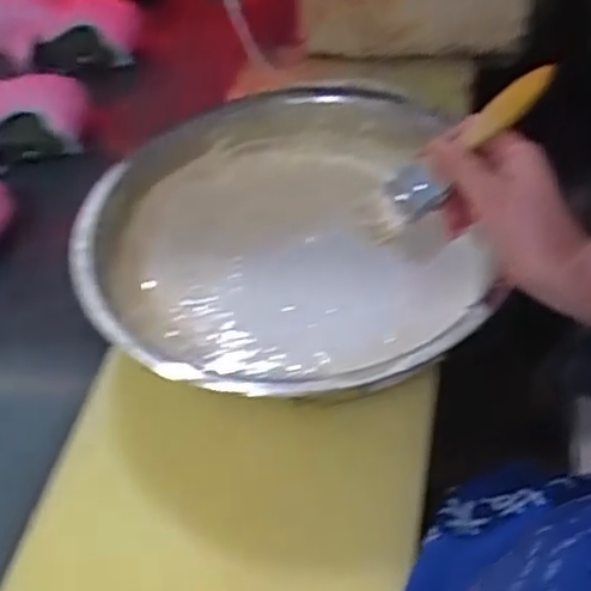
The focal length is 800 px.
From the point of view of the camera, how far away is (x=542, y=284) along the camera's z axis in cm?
52.3

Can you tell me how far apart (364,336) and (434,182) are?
5.51 inches

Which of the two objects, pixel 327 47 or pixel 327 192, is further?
pixel 327 47

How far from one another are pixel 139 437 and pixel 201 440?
43 millimetres

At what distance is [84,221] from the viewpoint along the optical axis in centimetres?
63.1

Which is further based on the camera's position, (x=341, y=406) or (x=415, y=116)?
(x=415, y=116)

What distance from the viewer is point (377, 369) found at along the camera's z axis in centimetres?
50.5

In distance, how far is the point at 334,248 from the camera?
2.242ft

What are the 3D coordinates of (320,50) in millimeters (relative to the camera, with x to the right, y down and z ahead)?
(29, -290, 958)

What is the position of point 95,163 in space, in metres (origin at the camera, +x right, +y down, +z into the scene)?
(-0.257, -0.169, 1.030)

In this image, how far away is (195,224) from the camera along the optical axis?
2.326 feet

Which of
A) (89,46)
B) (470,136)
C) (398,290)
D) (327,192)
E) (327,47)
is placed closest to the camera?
(470,136)

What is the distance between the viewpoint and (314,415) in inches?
22.45

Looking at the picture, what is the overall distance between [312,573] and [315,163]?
375mm

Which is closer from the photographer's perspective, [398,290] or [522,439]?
[398,290]

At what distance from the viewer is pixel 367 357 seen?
23.70 inches

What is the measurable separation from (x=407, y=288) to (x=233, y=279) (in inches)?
5.62

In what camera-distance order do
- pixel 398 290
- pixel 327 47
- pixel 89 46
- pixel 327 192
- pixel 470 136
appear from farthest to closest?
pixel 89 46 → pixel 327 47 → pixel 327 192 → pixel 398 290 → pixel 470 136

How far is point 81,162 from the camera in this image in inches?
40.06

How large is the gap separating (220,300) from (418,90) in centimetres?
37.0

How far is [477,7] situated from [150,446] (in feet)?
1.95

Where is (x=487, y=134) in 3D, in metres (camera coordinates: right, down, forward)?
(0.126, -0.106, 0.527)

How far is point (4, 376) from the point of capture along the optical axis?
28.35 inches
